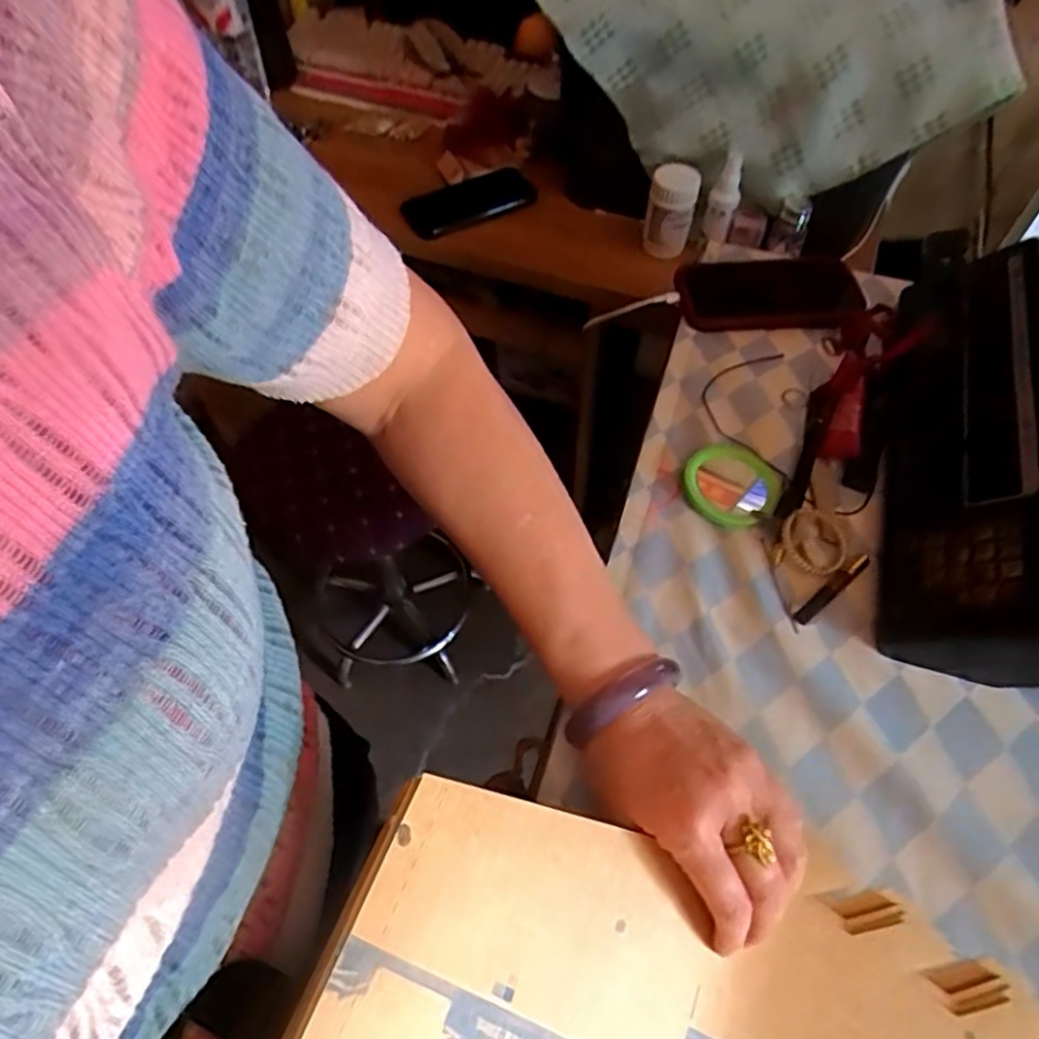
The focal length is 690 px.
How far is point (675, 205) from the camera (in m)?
0.776
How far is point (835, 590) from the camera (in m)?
0.441
